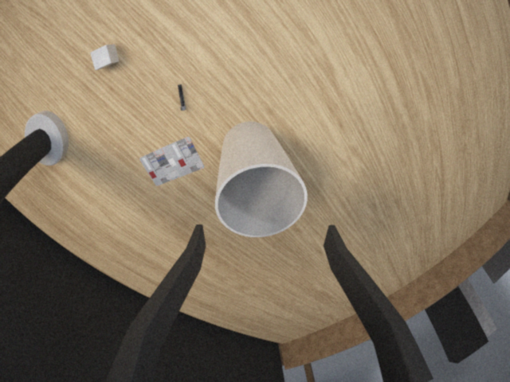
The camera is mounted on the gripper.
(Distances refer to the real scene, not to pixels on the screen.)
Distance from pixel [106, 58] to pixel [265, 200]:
26 centimeters
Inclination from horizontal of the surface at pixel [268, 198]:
87 degrees
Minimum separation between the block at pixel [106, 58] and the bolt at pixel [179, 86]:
9 centimeters
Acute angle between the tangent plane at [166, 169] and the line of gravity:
90 degrees
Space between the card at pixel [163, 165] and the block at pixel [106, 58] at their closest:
14 centimeters
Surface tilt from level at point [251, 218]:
88 degrees
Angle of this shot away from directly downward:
36 degrees
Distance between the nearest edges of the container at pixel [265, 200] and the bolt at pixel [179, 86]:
6 centimeters
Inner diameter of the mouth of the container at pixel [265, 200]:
8 centimeters
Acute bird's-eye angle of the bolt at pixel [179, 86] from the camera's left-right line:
87 degrees
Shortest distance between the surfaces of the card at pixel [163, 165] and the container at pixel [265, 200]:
3 centimeters
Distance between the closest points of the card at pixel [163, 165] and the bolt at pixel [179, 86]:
4 centimeters
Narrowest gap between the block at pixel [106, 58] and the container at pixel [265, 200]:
18 centimeters
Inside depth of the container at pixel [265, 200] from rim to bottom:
13 centimeters
